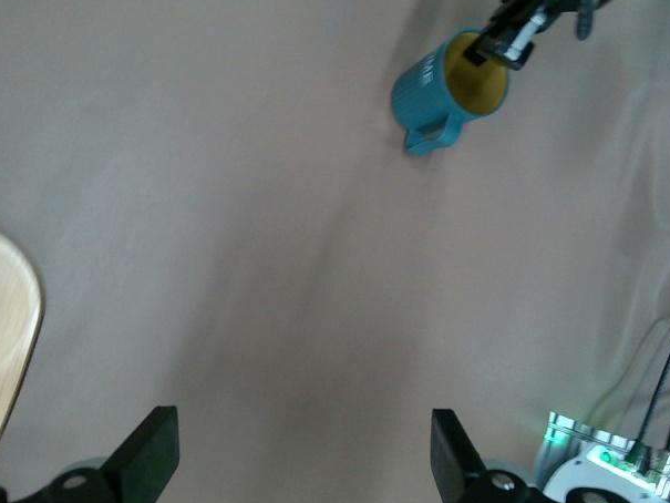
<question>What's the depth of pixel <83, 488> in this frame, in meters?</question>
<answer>About 0.100 meters</answer>
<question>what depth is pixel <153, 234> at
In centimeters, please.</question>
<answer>About 37.8 centimeters</answer>
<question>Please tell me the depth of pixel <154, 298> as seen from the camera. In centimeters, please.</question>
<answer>About 37.8 centimeters</answer>
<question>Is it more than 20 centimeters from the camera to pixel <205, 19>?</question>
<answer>Yes</answer>
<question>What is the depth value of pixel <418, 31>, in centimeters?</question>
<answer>About 48.4 centimeters</answer>
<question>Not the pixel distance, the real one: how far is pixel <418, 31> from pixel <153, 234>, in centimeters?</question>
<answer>About 36.2 centimeters</answer>
